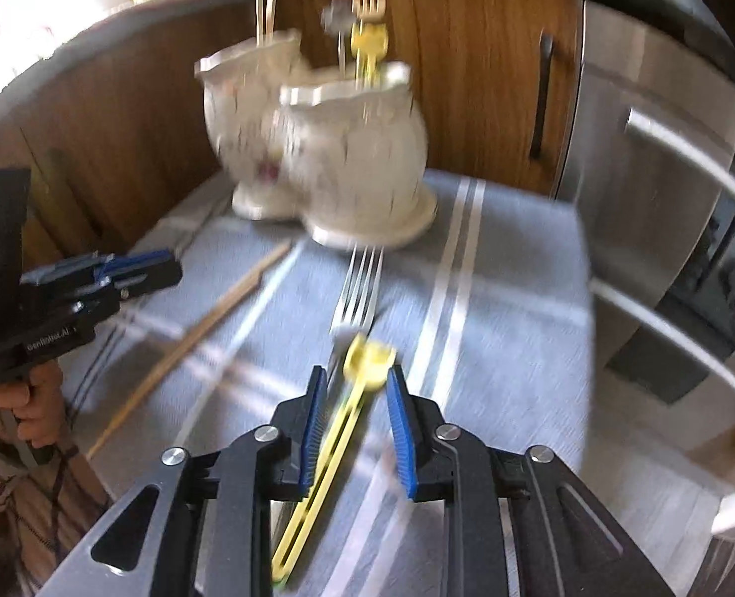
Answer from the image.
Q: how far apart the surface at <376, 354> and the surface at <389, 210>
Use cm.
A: approx 9.0 cm
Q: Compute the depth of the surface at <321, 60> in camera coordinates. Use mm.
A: About 357 mm.
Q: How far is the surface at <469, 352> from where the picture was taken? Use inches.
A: That's 6.4 in.
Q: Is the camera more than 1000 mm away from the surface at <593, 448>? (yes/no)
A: No.
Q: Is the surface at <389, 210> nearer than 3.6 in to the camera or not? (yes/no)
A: No.
